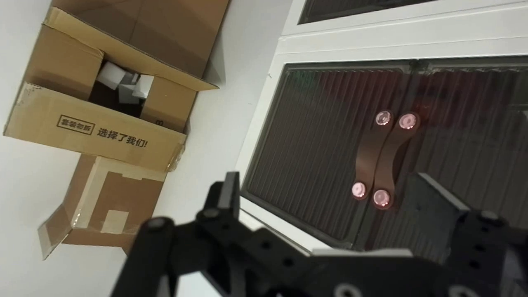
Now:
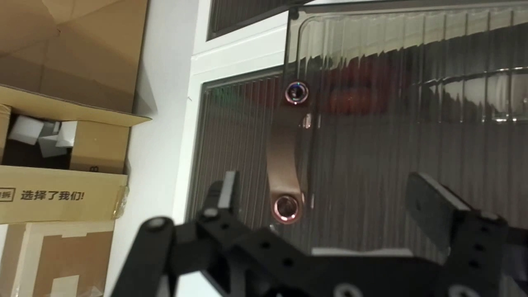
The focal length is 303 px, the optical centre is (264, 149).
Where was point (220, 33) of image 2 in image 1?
[313, 19]
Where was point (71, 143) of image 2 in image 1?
[145, 95]
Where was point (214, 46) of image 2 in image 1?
[304, 30]
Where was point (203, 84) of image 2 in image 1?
[286, 64]
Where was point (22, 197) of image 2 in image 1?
[98, 133]
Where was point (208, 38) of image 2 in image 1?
[299, 22]
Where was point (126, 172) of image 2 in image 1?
[185, 132]
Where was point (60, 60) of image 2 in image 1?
[150, 18]
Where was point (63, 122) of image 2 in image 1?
[142, 75]
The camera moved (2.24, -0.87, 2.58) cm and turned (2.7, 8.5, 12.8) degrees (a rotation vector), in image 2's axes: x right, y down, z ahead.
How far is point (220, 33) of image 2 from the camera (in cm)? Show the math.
In image 1: (313, 19)
Lens distortion: small
Corrected for the turn = (313, 19) rotated by (-2.7, -8.5, -12.8) degrees = (240, 34)
Parallax in x = 240 - 220 = 20 px
Pixels from centre = 240 - 264 = -24 px
Depth = (focal length * move right - pixels from centre * move ahead) / parallax = (303 * 2.24 - (-24) * 2.58) / 20 = (678.72 - (-61.92)) / 20 = 740.64 / 20 = 37.0 cm
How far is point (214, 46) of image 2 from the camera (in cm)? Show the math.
In image 1: (304, 30)
Lens distortion: small
Corrected for the turn = (304, 30) rotated by (-2.7, -8.5, -12.8) degrees = (234, 46)
Parallax in x = 234 - 214 = 20 px
Pixels from centre = 234 - 264 = -30 px
Depth = (focal length * move right - pixels from centre * move ahead) / parallax = (303 * 2.24 - (-30) * 2.58) / 20 = (678.72 - (-77.4)) / 20 = 756.12 / 20 = 37.8 cm
